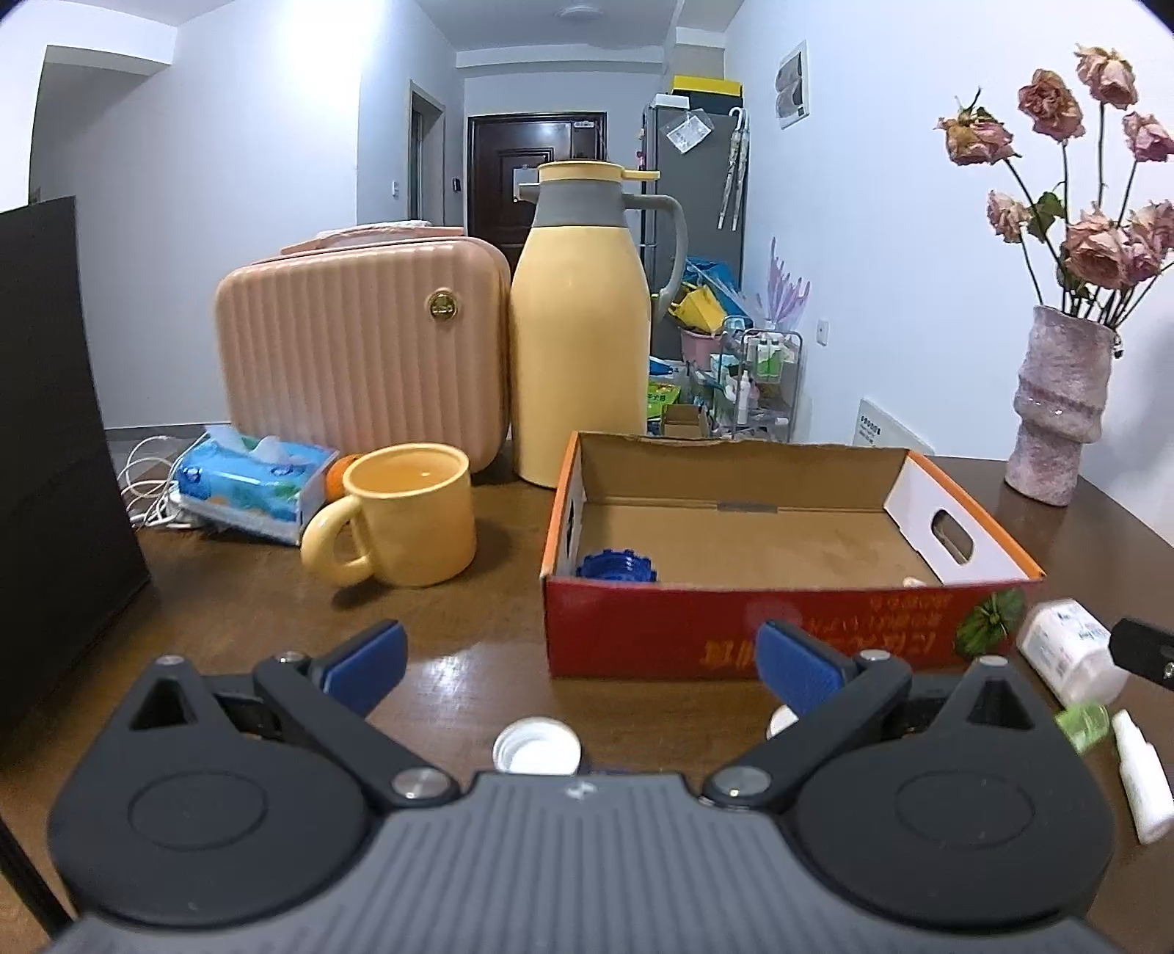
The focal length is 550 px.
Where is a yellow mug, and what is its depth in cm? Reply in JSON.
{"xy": [408, 525], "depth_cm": 36.7}
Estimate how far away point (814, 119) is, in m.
1.62
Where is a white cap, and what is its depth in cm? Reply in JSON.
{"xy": [537, 744], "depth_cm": 24.9}
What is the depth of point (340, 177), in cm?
221.3
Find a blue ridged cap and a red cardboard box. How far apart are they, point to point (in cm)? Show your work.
Blue ridged cap: pixel (616, 567), depth ≈ 38.9 cm
Red cardboard box: pixel (660, 630), depth ≈ 28.8 cm
Difference in the image plane ≈ 2.7 cm
Depth difference = 38.9 - 28.8 = 10.1 cm
Distance = √(difference in the image plane² + depth difference²) = √(2.7² + 10.1²) = 10.5 cm
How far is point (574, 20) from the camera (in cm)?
290.2
